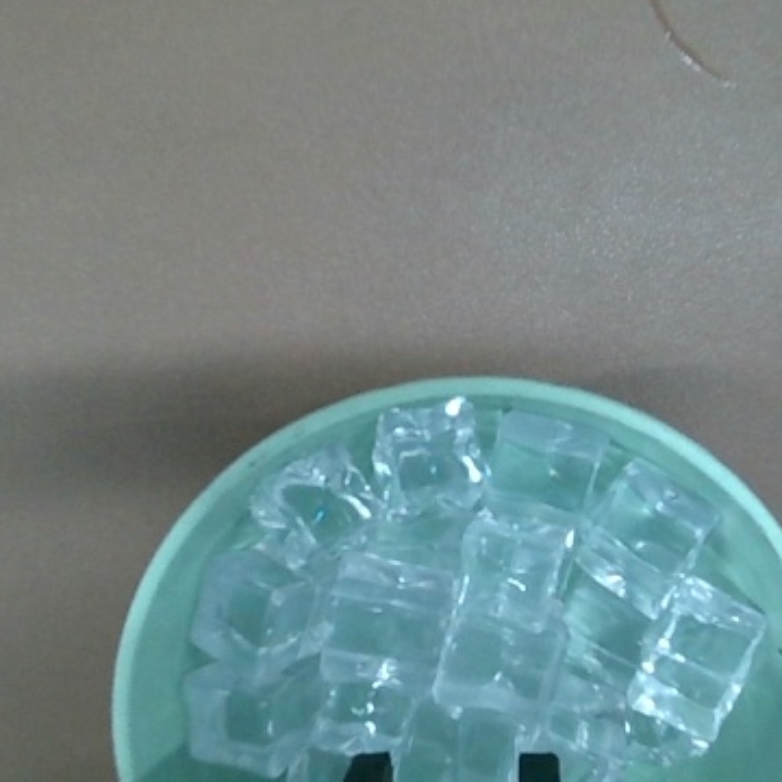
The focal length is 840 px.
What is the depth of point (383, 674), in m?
0.17
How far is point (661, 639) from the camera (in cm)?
17.3
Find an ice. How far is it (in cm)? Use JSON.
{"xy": [429, 459], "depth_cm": 16.3}
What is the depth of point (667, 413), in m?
0.20
